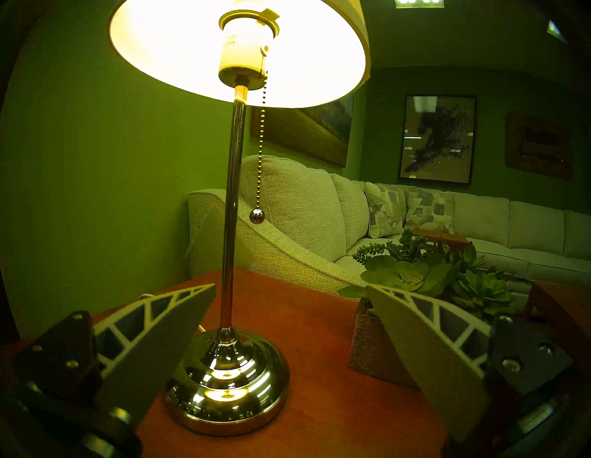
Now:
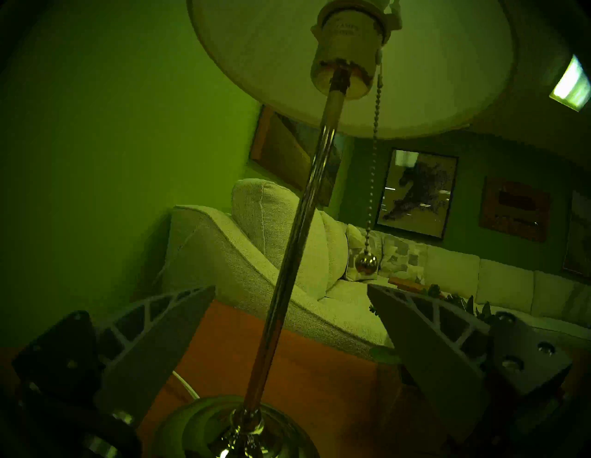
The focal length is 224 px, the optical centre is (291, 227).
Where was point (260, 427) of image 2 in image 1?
[235, 340]
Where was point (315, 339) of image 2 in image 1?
[316, 289]
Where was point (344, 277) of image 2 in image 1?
[367, 235]
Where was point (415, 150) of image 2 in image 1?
[430, 94]
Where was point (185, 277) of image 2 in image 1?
[207, 251]
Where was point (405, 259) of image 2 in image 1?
[430, 209]
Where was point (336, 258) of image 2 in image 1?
[355, 217]
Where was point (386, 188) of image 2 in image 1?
[406, 137]
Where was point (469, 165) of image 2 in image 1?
[488, 103]
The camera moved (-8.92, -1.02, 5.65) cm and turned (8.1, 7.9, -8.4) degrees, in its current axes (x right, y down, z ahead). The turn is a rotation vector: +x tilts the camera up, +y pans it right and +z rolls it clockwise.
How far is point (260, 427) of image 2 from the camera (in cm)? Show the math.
Match in image 1: (235, 340)
Lens distortion: too large to triangulate
Depth by eye ≈ 15.1 cm
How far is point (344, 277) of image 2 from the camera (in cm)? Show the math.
Match in image 1: (367, 235)
Lens distortion: small
Without the rotation = (367, 235) rotated by (-8.1, -7.9, 8.4) degrees = (331, 275)
Disparity in x = 331 - 344 = -13 px
Pixels from centre = 331 - 291 = 40 px
Depth = (focal length × move right - pixels from centre × move ahead) / disparity = (224 × (-8.92) - 40 × 5.65) / (-13) = (-1998.08 - 226) / (-13) = -2224.08 / (-13) = 171.1 cm
